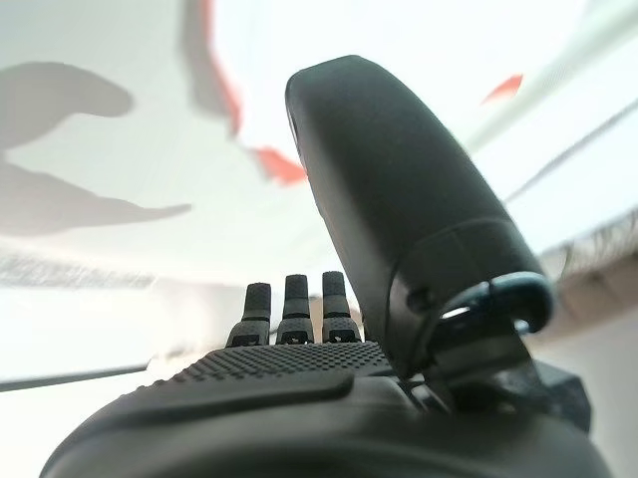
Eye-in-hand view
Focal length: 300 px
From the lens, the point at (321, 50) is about 209 mm away.
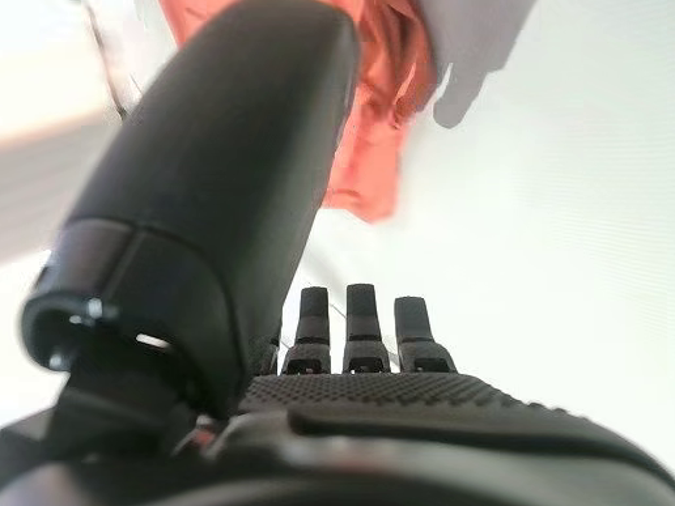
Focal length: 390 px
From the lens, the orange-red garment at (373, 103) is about 298 mm away.
